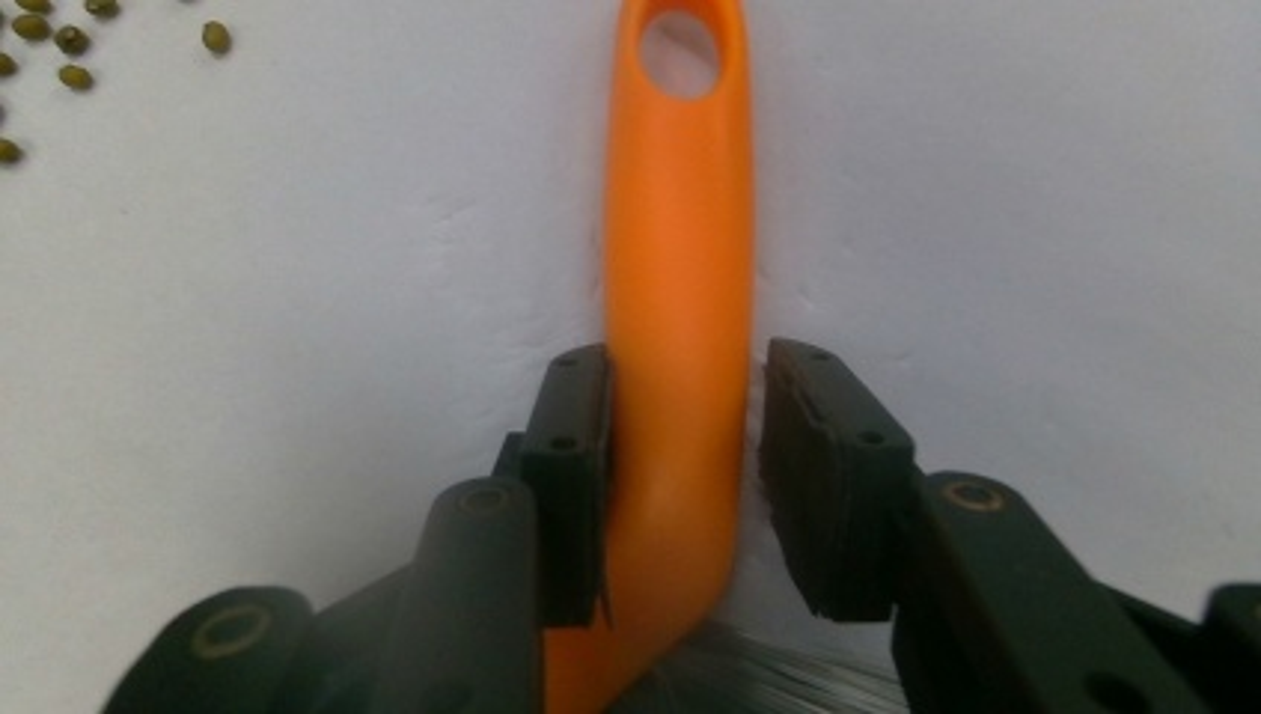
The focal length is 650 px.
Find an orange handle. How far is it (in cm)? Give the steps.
Location: (679, 141)
Opposite edges: (610, 352), (749, 369)
Apparent size = sqrt((749 - 610)^2 + (369 - 352)^2) = 140 px
Physical size ≈ 2.0 cm
Distance from the camera = focal length * physical size / apparent size = 650 * 2.0 / 140 = 9.3 cm
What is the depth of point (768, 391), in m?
0.090
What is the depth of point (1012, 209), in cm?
11.7
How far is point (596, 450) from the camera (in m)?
0.071
